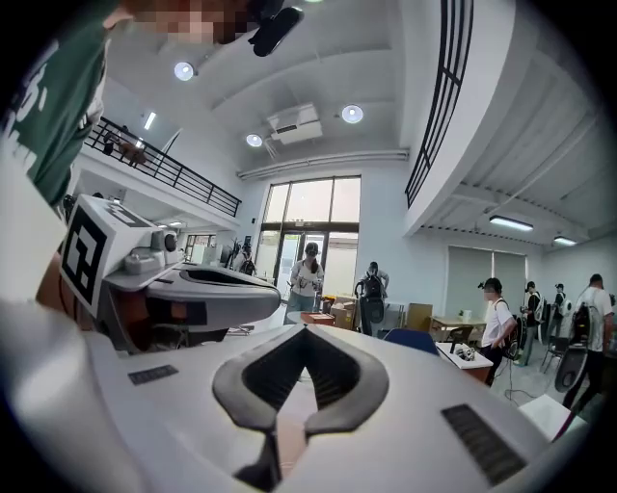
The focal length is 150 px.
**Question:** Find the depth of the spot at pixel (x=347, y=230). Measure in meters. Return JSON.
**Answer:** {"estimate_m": 4.08}

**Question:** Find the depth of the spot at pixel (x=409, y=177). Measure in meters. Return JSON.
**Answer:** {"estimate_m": 3.38}

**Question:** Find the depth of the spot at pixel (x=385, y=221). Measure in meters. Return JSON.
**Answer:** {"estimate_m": 3.51}

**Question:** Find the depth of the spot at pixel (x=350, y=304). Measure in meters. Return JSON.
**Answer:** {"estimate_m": 2.91}

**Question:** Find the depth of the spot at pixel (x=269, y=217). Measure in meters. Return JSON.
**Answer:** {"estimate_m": 5.19}

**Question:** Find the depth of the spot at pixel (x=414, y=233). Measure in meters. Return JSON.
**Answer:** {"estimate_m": 3.17}

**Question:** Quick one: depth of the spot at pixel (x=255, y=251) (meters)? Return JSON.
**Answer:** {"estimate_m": 5.03}

